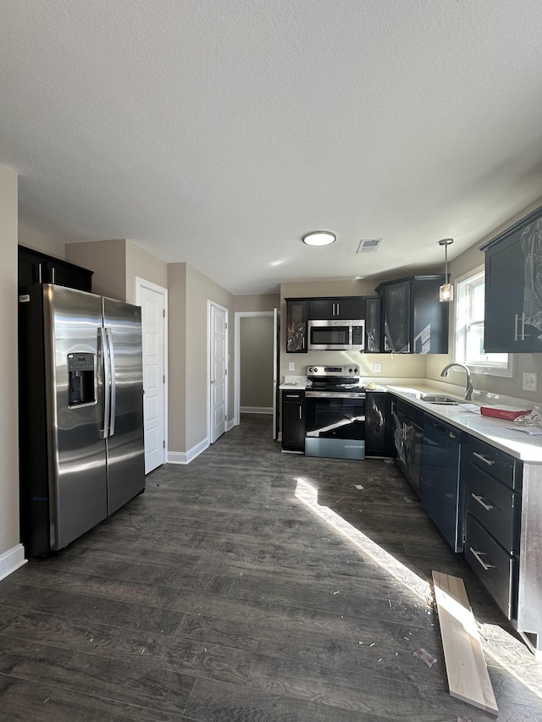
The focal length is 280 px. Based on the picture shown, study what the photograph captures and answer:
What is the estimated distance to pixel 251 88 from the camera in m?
1.19

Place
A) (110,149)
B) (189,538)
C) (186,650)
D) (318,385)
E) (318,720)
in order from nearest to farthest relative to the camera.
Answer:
(318,720)
(186,650)
(110,149)
(189,538)
(318,385)

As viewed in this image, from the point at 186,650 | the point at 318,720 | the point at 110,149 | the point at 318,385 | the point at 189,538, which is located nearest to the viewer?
the point at 318,720

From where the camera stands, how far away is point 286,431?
3945 mm

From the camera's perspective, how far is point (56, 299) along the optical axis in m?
1.83

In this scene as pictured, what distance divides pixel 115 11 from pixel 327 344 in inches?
139

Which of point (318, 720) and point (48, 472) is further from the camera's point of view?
point (48, 472)

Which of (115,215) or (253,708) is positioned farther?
(115,215)

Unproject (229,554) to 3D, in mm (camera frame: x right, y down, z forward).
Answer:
(-285, 1321, 1920)

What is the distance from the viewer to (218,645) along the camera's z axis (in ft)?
4.35

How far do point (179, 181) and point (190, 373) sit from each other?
2.25 m

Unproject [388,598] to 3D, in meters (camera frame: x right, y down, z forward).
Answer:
(0.66, 1.34, 1.59)

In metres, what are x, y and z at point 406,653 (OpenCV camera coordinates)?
(0.62, 1.34, 1.29)

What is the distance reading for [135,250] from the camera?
2893 millimetres

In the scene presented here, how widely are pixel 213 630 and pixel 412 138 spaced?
8.79 ft

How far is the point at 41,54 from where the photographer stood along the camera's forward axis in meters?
1.07

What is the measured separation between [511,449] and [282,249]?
255cm

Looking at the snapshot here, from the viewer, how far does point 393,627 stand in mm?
1426

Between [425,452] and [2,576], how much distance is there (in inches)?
122

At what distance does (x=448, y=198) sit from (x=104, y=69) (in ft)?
6.99

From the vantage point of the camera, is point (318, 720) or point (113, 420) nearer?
point (318, 720)

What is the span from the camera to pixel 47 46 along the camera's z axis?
3.43ft

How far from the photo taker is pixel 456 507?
1.88 metres
